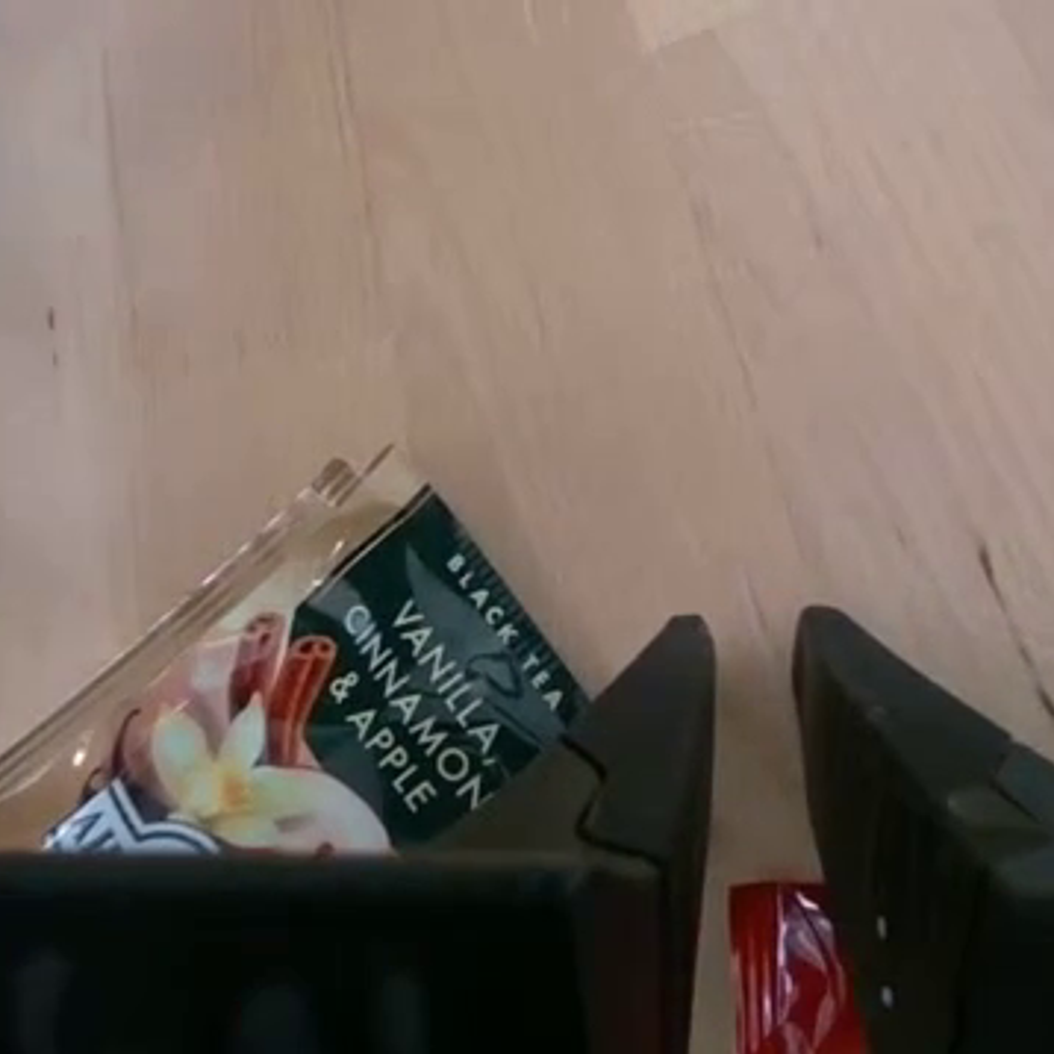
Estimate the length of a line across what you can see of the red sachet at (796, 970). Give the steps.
Real span ≈ 1.0 cm
Opposite edges: (734, 975), (843, 968)
Span in pixels = √((843 - 734)² + (975 - 968)²) = 109 px
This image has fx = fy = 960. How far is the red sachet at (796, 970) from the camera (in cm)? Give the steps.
Depth = focal length × real span / span in pixels = 960 × 1.0 / 109 = 8.8 cm
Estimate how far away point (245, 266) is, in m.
0.13
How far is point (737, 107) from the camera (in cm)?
11.2
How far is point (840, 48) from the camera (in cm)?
11.0
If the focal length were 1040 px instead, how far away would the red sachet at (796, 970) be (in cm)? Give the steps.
Depth = focal length × real span / span in pixels = 1040 × 1.0 / 109 = 9.5 cm
